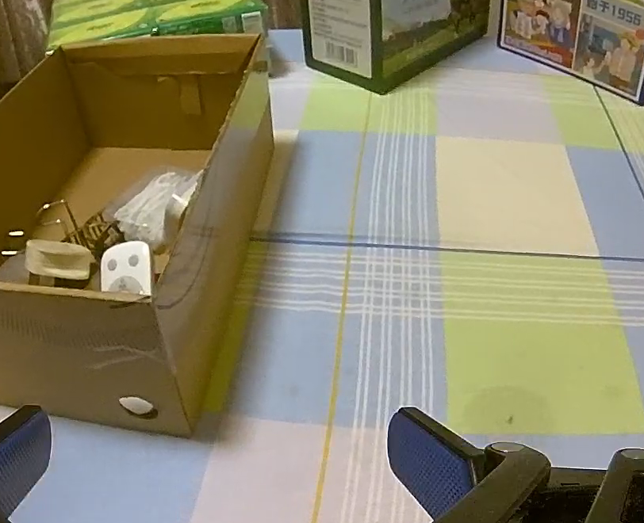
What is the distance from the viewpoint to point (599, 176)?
557 mm

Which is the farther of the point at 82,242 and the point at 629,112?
the point at 629,112

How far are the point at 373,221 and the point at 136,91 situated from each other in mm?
264

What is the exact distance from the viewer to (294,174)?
1.837ft

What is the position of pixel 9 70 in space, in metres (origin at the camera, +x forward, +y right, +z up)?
(1.711, -1.023, 0.656)

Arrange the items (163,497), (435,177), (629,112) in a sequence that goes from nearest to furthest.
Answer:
(163,497), (435,177), (629,112)

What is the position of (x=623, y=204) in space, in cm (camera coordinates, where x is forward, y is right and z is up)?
(52.6, 29.8, 5.6)

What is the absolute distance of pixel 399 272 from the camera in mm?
465

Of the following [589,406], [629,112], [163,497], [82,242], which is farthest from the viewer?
[629,112]

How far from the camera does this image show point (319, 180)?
553mm

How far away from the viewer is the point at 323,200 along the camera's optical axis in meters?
0.532

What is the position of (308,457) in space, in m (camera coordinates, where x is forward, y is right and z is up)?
(0.348, -0.006, -0.119)

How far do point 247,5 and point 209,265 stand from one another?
1.378 feet

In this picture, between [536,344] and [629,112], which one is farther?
[629,112]

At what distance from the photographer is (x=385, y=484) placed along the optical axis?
1.094 ft

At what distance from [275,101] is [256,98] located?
0.192 m

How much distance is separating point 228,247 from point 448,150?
0.918 ft

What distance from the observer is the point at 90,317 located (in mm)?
279

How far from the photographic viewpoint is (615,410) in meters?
0.363

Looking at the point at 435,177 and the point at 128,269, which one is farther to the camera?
the point at 435,177

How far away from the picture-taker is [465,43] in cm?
76.6

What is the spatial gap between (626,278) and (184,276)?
0.362 meters

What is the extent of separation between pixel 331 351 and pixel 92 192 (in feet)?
0.971
